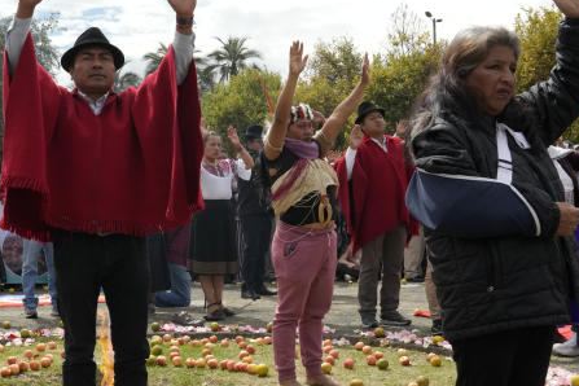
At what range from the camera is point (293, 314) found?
6329mm

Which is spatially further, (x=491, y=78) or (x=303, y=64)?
(x=303, y=64)

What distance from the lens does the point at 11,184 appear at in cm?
432

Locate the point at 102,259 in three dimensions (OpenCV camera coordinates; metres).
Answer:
(-1.12, 0.40, 4.71)

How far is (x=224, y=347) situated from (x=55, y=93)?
4.58 m

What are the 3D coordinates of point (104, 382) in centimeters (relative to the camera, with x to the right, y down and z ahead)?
(-141, 145, 598)

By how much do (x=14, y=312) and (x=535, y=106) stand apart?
10082mm

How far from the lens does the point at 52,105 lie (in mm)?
4617

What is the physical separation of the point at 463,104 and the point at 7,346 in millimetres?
6949

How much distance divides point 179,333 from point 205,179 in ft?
10.1

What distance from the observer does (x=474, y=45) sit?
11.5 ft

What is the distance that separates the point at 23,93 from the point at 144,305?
145cm

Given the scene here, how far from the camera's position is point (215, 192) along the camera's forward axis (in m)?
12.1

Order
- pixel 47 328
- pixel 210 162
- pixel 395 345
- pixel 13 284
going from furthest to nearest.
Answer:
pixel 13 284 > pixel 210 162 > pixel 47 328 > pixel 395 345

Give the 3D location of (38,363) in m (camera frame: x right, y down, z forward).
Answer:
(-2.46, 1.67, 7.63)

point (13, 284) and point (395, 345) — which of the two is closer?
point (395, 345)

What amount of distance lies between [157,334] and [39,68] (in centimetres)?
543

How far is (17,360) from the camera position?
782cm

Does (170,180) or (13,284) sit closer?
(170,180)

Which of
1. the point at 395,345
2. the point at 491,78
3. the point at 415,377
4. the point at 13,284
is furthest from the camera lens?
the point at 13,284

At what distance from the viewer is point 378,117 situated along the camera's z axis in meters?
9.53

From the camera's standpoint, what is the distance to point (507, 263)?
3.30 metres

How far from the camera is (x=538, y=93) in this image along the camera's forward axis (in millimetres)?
3845
